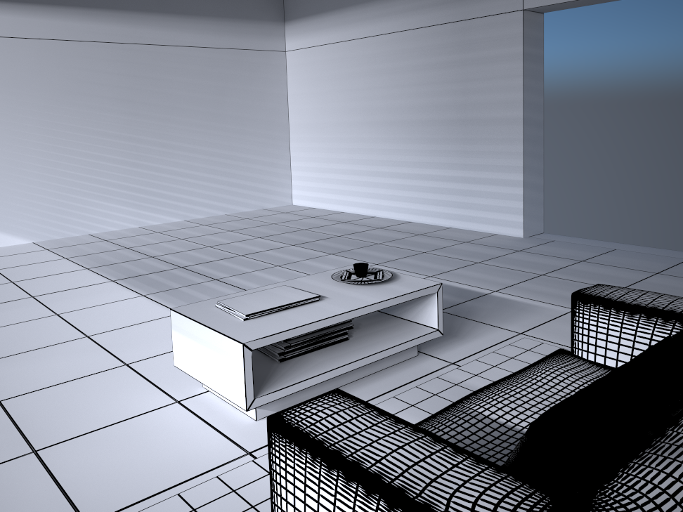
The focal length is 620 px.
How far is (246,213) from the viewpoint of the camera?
27.5 ft

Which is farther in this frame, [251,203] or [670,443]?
[251,203]

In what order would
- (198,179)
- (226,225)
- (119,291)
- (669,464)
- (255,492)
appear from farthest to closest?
(198,179) → (226,225) → (119,291) → (255,492) → (669,464)

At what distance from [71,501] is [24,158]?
5450mm

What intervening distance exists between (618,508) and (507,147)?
5.32 metres

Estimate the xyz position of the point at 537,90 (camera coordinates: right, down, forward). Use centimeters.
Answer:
(195, -164, 601)

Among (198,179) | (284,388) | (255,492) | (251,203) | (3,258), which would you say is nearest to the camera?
(255,492)

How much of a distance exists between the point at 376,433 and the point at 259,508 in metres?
0.87

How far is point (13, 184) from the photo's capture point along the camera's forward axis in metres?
6.64

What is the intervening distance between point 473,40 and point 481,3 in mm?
368

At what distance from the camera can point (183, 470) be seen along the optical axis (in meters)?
2.37

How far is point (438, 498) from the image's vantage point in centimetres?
122

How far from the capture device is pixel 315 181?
28.2 feet

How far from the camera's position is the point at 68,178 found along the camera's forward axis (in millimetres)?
6990

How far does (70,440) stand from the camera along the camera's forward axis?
2607 mm

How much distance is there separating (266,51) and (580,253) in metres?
5.14

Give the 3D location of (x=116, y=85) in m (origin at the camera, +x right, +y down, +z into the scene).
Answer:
(-2.66, -2.01, 7.15)

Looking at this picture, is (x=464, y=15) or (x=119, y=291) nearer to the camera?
(x=119, y=291)

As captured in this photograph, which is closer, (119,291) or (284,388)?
(284,388)

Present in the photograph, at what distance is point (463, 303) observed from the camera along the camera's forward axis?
4.18 metres

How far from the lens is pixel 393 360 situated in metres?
3.22

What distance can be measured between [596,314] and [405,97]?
5090 mm

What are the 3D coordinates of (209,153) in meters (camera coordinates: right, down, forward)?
(-1.75, -1.35, 8.08)
